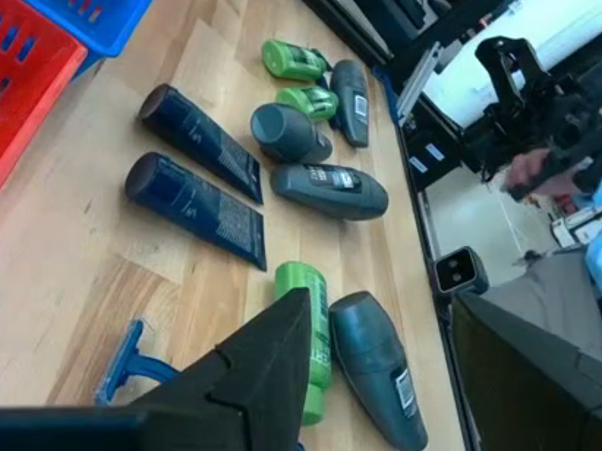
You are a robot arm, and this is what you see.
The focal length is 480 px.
**Question:** Which direction, right or left, gets the dark blue tube located at <164, 186> over to the green Pert tube located at <298, 274>?
**Answer:** Right

**Question:** The dark blue tube located at <164, 186> doesn't move. Which direction in the frame, up or down, does the green Pert tube located at <298, 274> have to travel to reach it?
**Answer:** Up

